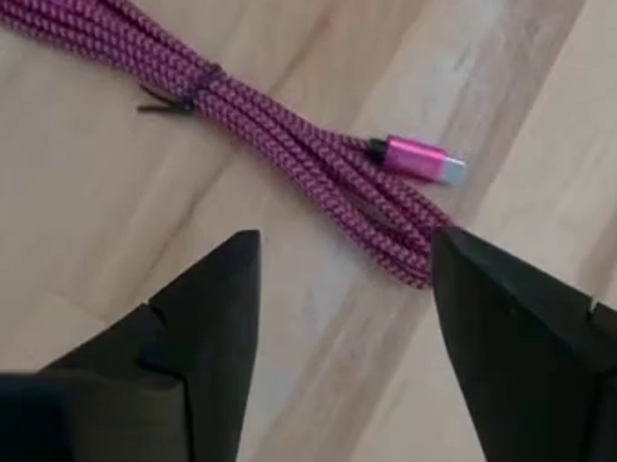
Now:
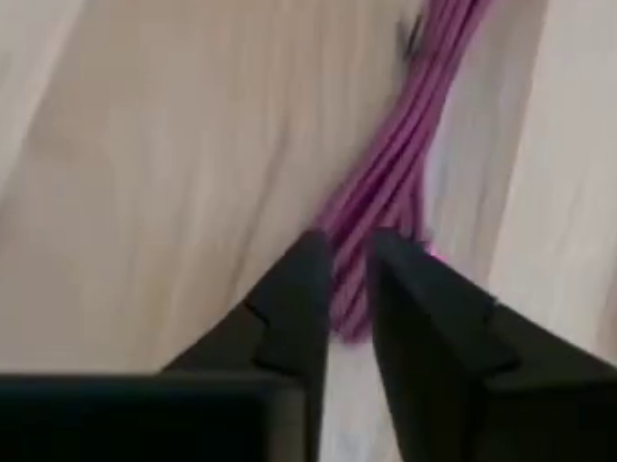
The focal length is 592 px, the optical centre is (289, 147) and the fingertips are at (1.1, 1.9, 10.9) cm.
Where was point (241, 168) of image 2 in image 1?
[277, 37]
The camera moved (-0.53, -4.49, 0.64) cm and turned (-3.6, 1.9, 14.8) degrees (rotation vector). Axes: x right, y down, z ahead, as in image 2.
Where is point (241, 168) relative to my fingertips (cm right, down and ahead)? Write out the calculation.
In image 1: (277, 37)
Lens distortion: small
Without the rotation = (277, 37) rotated by (3.6, -1.9, -14.8) degrees = (224, 8)
Shift in y = 8 - 168 = -160 px
Pixels from centre = 8 - 147 = -139 px
Depth = (focal length · move down - pixels from centre · move ahead) / shift = (592 · (-4.49) - (-139) · 0.64) / (-160) = (-2658.08 - (-88.96)) / (-160) = -2569.12 / (-160) = 16.1 cm
Right of the camera = (x - centre x) · depth / focal length = (241 - 289) · 16.1 / 592 = -1.3 cm
Down from the camera = (y - centre y) · depth / focal length = (168 - 147) · 16.1 / 592 = 0.6 cm
From the fingertips = (right, down, depth) - fingertips = (-1.3, 0.6, 16.1) - (1.1, 1.9, 10.9) = (-2.4, -1.3, 5.2) cm
Would closing now pinch that exact spot? no
